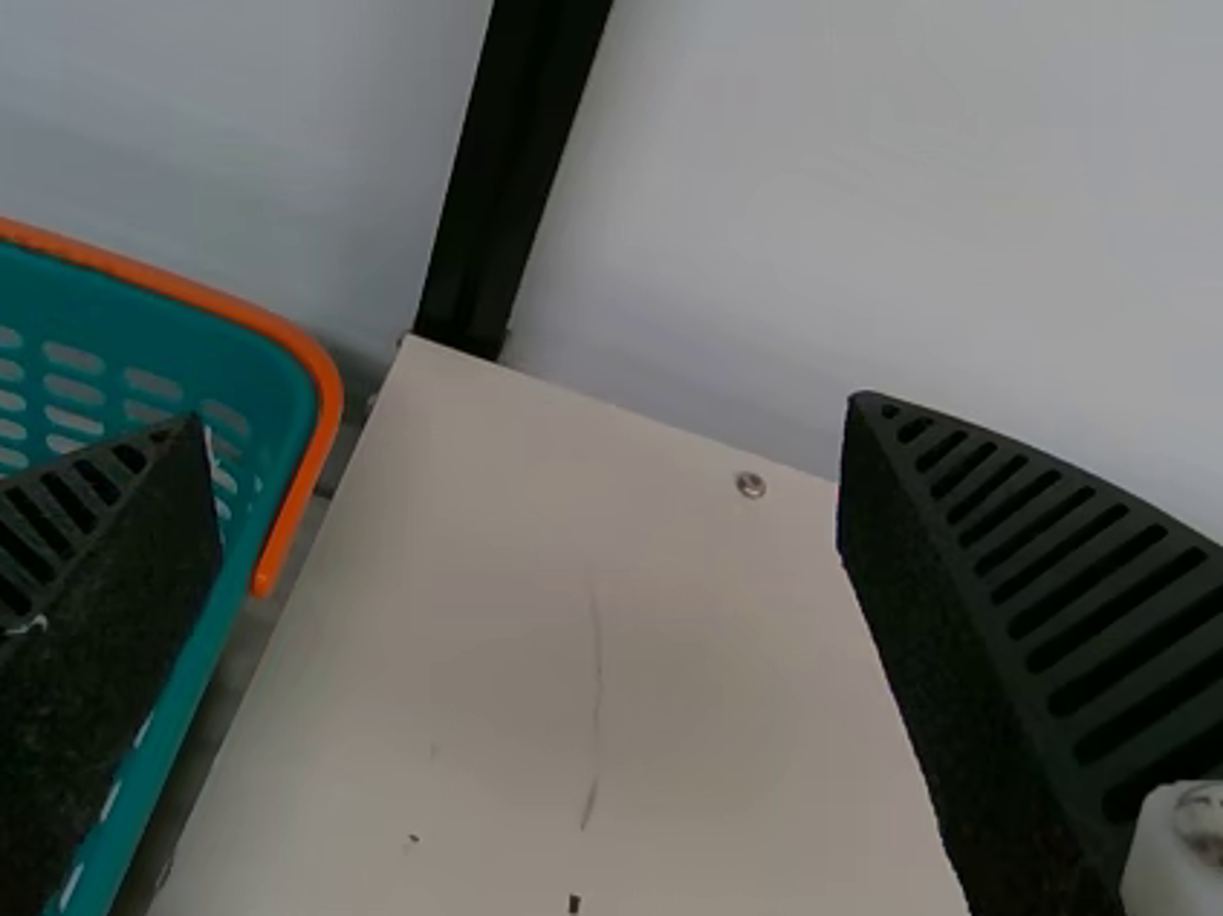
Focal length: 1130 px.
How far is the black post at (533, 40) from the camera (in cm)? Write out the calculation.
True size ≈ 4.3 cm
Opposite edges: (488, 26), (593, 60)
Apparent size = √((593 − 488)² + (60 − 26)²) = 110 px
Depth = focal length × true size / apparent size = 1130 × 4.3 / 110 = 44.2 cm
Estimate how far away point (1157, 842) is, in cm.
6.9
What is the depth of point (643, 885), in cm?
41.4
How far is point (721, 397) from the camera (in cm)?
61.9
